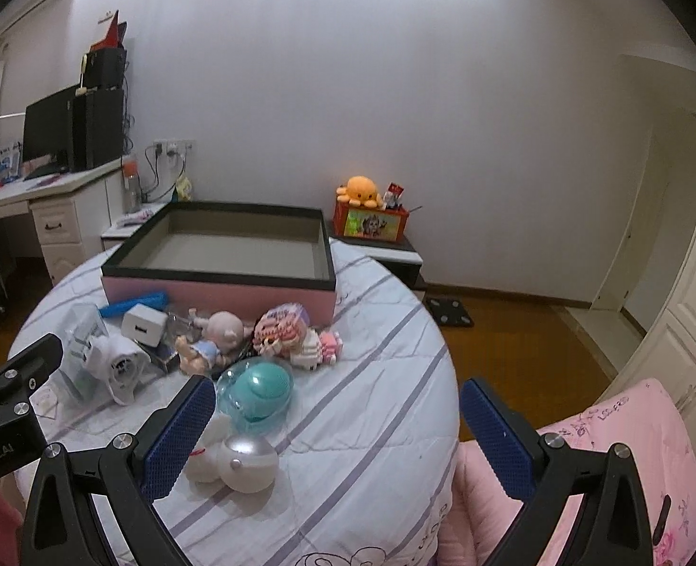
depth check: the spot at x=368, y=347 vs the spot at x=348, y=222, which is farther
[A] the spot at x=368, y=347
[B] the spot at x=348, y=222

[B] the spot at x=348, y=222

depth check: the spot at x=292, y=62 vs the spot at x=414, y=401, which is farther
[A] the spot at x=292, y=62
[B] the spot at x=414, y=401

[A] the spot at x=292, y=62

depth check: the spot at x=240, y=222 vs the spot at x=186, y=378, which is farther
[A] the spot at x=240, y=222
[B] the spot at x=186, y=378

[A] the spot at x=240, y=222

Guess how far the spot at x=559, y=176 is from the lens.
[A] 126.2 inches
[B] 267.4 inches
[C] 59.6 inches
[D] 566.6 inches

[C] 59.6 inches

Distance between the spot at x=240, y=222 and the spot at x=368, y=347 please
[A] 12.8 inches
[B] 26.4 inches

[A] 12.8 inches

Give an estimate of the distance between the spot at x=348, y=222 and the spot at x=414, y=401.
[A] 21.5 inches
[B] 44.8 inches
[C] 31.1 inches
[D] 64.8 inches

[B] 44.8 inches

